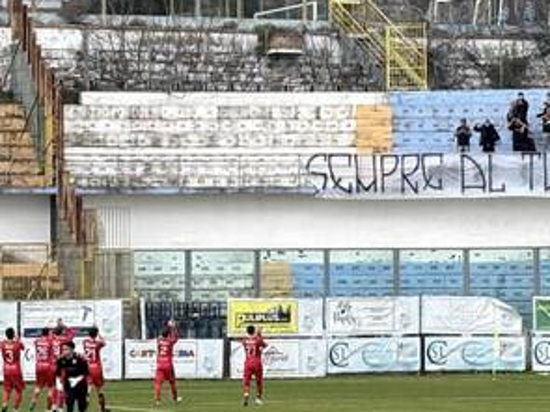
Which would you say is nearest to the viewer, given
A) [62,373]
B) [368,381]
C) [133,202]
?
[62,373]

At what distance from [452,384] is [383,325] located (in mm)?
5066

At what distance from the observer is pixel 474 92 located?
72643 millimetres

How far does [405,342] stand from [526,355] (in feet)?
11.1

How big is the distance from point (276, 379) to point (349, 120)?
16.9 metres

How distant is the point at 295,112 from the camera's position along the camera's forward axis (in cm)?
7141

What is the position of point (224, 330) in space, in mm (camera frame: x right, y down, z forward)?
(-1405, 3487, 58220)

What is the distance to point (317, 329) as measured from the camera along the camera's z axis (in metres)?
57.7

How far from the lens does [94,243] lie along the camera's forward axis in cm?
6422

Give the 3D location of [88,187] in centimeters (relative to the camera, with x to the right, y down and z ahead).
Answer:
(-601, -60, 6723)

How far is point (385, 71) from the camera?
77.1 m

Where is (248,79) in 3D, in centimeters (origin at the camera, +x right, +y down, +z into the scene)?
(-96, -468, 7702)

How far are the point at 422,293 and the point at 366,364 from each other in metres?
3.75

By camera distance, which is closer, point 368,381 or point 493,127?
point 368,381

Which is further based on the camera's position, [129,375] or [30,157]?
[30,157]

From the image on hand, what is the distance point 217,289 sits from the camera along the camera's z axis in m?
59.8

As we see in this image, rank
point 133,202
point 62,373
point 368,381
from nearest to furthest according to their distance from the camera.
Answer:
point 62,373, point 368,381, point 133,202

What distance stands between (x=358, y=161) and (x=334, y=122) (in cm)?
306

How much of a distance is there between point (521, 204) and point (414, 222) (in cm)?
360

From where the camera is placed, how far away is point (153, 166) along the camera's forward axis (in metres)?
68.9

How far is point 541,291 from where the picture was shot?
60.1 metres

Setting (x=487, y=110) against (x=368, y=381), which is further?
(x=487, y=110)

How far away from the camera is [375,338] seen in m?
57.9
